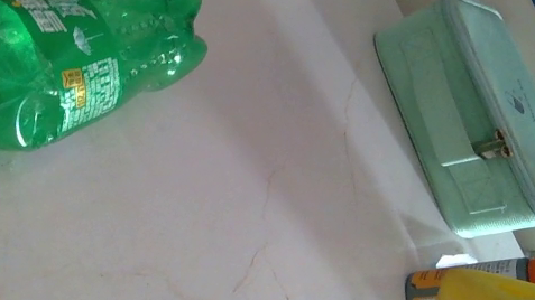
Query: Is the green bottle to the right or left of the gripper in the image? Format: JSON
Result: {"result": "left"}
Query: To open up space between the gripper and the mint-green box at column 478, row 109, which way should the gripper move sideways? Format: JSON
Result: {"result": "left"}
Query: In comparison to the green bottle, how is the mint-green box at column 478, row 109 placed relative to the camera: farther or closer? Format: JSON
Result: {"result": "farther"}
